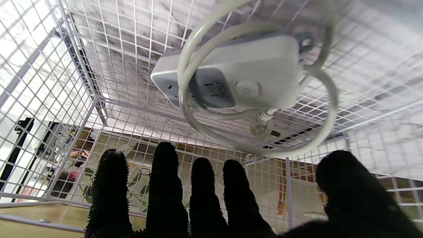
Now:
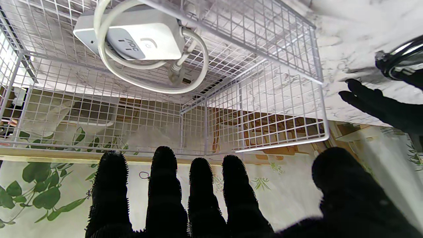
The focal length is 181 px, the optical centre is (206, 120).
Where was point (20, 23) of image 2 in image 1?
[99, 69]
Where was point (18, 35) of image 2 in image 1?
[96, 81]
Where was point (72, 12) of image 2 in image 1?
[152, 53]
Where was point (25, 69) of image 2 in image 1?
[96, 115]
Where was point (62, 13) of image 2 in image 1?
[141, 56]
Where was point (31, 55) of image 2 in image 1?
[105, 101]
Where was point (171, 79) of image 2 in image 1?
[253, 131]
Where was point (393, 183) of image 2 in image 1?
out of view
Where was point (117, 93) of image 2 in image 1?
[178, 138]
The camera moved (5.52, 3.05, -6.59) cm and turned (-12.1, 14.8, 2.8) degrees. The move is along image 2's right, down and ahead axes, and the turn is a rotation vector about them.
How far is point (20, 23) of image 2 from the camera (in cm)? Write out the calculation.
Same point in image 1: (99, 69)
Lens distortion: too large to triangulate
Estimated depth ≈ 24.2 cm
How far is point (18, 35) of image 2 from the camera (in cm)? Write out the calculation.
Same point in image 1: (96, 81)
Lens distortion: too large to triangulate
Estimated depth ≈ 26.2 cm
